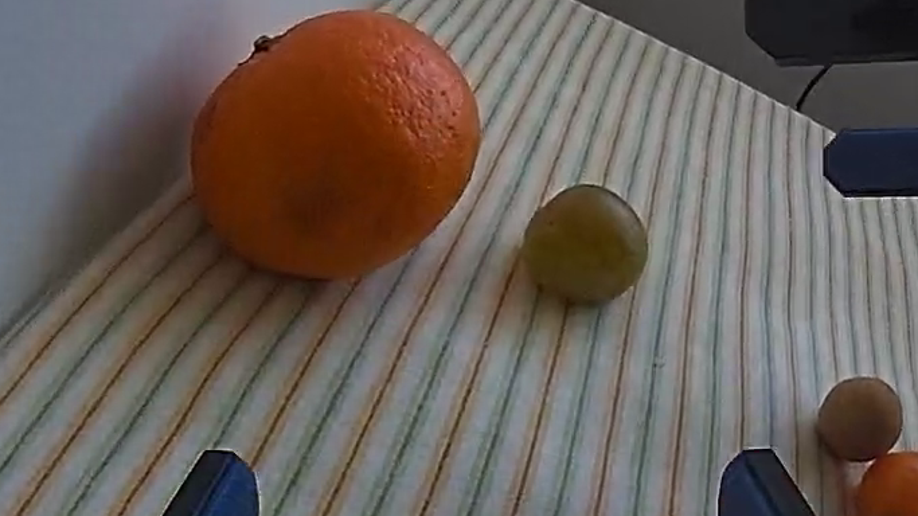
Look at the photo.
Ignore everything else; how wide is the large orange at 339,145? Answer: Approx. 0.068 m.
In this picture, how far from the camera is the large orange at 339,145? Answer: Approx. 0.174 m.
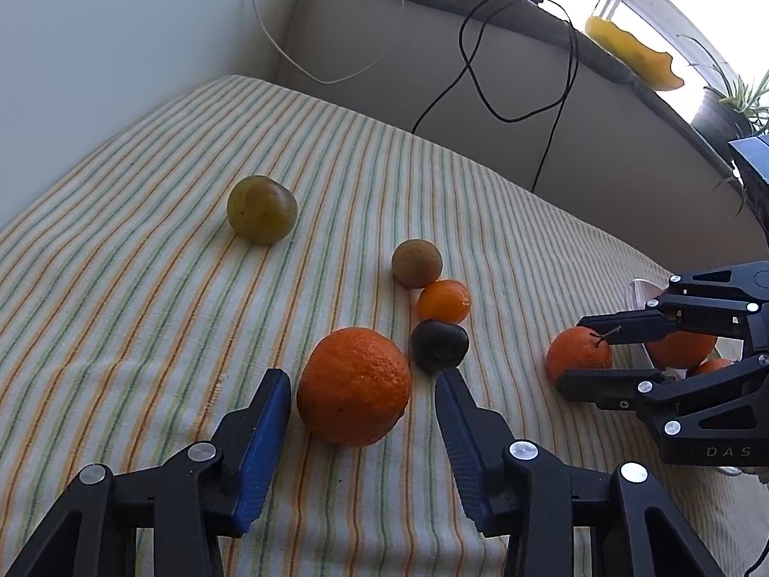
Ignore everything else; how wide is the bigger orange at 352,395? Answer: Approx. 0.032 m.
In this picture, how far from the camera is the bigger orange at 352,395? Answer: Approx. 0.105 m.
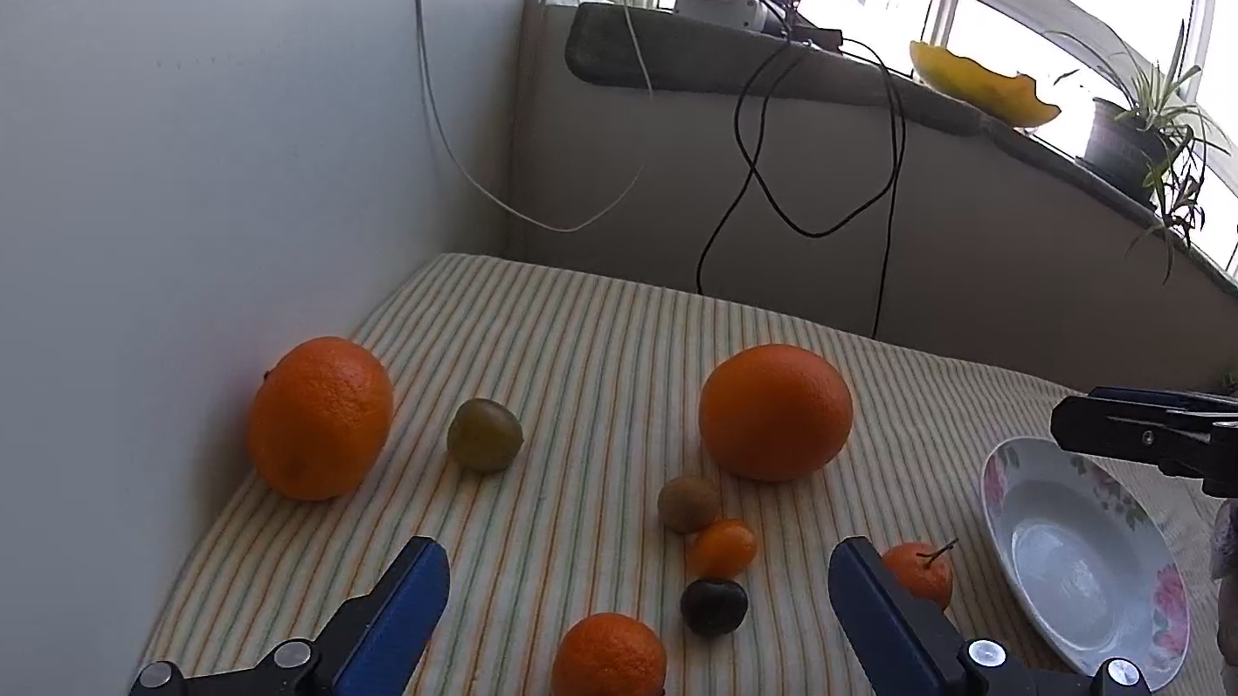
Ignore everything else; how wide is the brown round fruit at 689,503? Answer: Approx. 0.025 m.
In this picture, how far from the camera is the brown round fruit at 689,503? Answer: Approx. 0.213 m.
